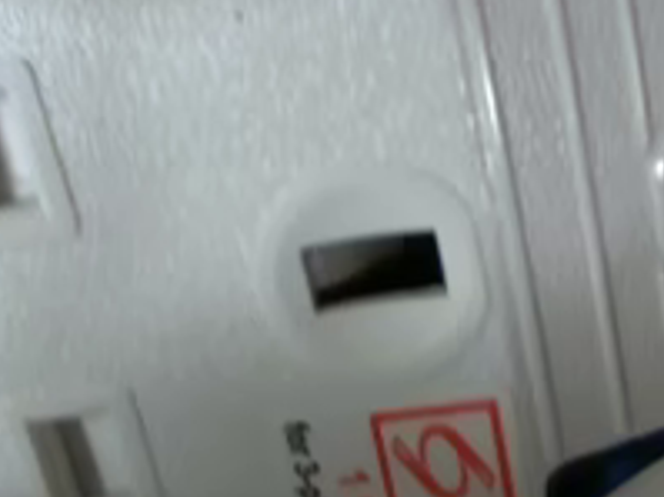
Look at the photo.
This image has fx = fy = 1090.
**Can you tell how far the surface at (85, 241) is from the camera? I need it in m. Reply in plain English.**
From the viewpoint of this photo, the surface at (85, 241) is 0.071 metres away.

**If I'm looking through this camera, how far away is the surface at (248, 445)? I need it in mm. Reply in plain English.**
The surface at (248, 445) sits 74 millimetres from the camera.

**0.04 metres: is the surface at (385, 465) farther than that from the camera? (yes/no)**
yes

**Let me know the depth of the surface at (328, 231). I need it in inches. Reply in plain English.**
The distance from the camera to the surface at (328, 231) is 2.7 inches.

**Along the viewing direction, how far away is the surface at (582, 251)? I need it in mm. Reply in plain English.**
Seen from the camera, the surface at (582, 251) lies at a depth of 67 millimetres.

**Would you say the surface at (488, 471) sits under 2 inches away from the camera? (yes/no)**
no

